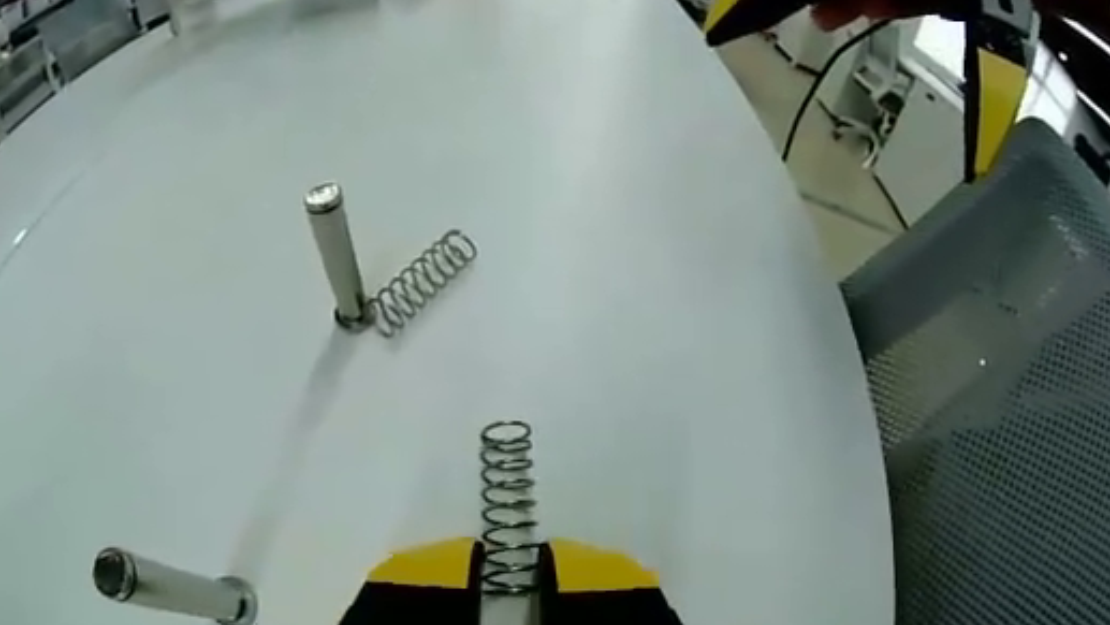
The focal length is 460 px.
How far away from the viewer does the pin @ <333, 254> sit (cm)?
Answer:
Roughly 13.5 centimetres.
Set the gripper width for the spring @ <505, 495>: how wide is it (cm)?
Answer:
My estimate is 1.7 centimetres.
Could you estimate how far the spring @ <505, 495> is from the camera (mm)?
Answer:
Its depth is about 130 millimetres.
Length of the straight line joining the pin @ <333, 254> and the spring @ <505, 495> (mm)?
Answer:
Around 92 millimetres.
